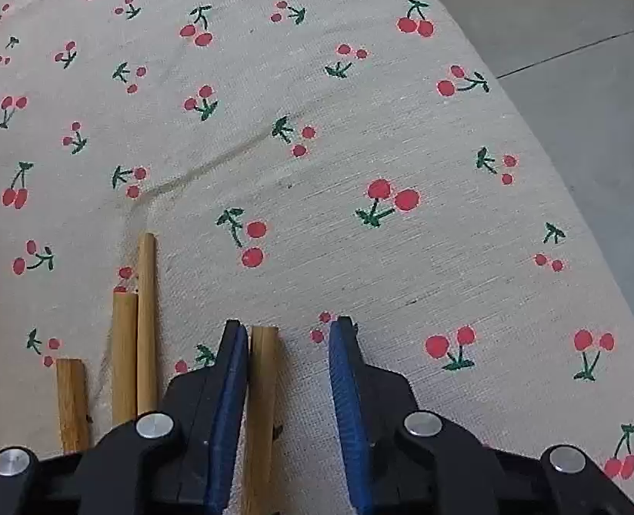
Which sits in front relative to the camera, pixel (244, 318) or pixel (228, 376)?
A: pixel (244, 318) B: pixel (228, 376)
B: pixel (228, 376)
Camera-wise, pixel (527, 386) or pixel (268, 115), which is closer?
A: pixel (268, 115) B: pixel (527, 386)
B: pixel (527, 386)
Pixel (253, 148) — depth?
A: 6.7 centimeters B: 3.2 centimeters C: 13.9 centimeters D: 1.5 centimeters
C: 13.9 centimeters
